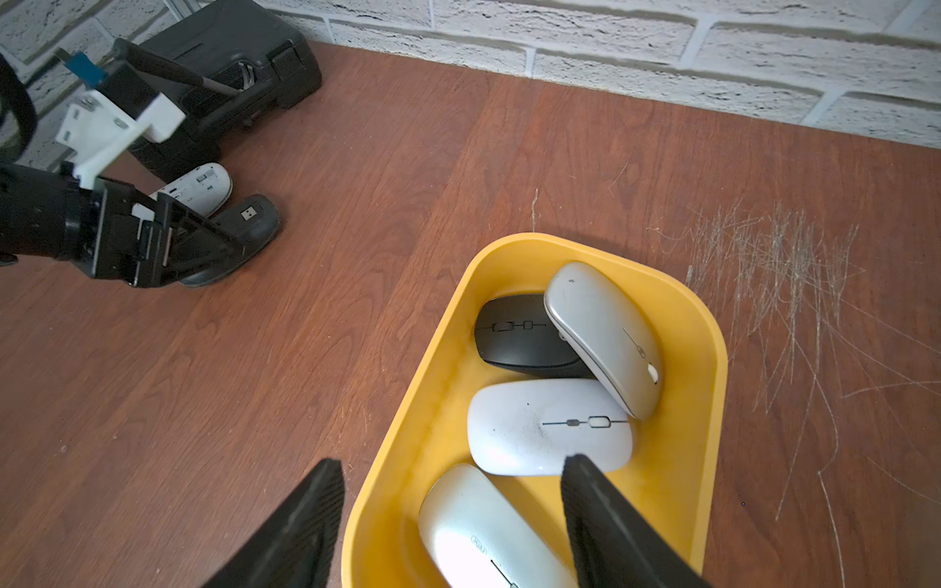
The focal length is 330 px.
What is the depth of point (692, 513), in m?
0.17
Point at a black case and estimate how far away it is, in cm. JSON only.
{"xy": [224, 50], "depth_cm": 39.8}
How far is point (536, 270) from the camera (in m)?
0.26
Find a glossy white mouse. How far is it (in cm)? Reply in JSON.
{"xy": [473, 529], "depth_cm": 20.3}
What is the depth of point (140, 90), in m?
0.26
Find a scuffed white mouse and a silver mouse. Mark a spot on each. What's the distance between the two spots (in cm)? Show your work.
Scuffed white mouse: pixel (544, 428), depth ≈ 22.2 cm
Silver mouse: pixel (601, 336), depth ≈ 21.1 cm
Gap across the image ≈ 6.8 cm
Depth gap = 22.2 − 21.1 = 1.1 cm
Straight-line distance = √(gap across the image² + depth gap²) = √(6.8² + 1.1²) = 6.9 cm
